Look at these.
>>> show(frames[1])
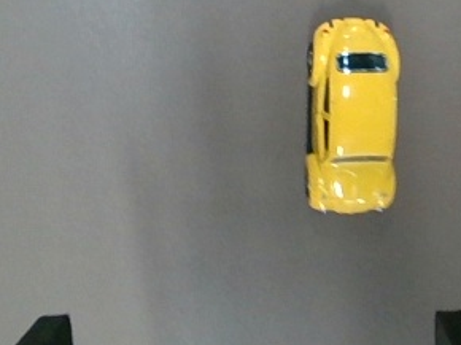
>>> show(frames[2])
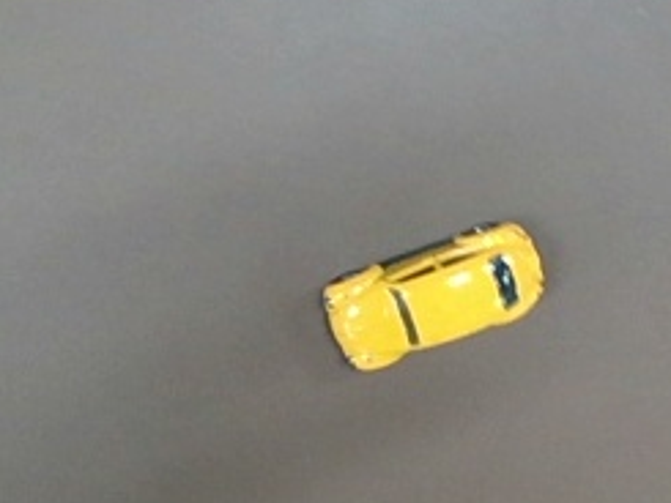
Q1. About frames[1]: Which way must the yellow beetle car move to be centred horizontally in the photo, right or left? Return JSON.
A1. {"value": "left"}

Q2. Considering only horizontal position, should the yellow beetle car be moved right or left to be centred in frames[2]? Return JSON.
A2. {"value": "left"}

